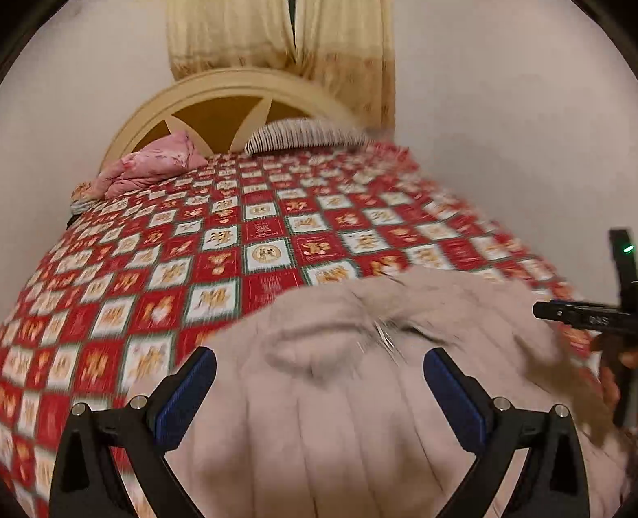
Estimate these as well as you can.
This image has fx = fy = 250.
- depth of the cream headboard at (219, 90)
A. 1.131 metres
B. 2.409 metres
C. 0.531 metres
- A
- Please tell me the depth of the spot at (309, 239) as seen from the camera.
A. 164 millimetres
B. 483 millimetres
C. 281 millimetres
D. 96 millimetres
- B
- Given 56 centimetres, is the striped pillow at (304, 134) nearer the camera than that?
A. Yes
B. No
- B
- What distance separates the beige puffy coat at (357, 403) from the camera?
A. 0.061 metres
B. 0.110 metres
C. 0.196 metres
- C
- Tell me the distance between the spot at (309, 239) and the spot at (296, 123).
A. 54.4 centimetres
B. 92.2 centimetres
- B
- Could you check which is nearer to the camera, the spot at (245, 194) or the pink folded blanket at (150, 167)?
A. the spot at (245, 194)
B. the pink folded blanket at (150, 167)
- A
